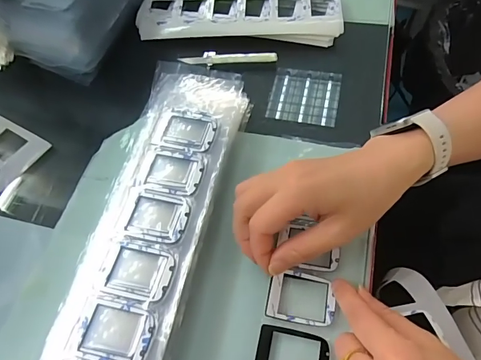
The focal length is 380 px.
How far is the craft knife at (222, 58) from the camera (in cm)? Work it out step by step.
Edges: (179, 61), (276, 54)
Real span across the line of sight ≈ 10.9 cm
Apparent span = sqrt((276 - 179)^2 + (61 - 54)^2) = 97 px
Depth = focal length * real span / apparent span = 380 * 10.9 / 97 = 42.7 cm
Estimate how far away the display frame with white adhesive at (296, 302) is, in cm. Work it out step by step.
Edges: (267, 302), (335, 302)
Real span across the line of sight ≈ 5.2 cm
Apparent span = 335 - 267 = 68 px
Depth = focal length * real span / apparent span = 380 * 5.2 / 68 = 29.1 cm
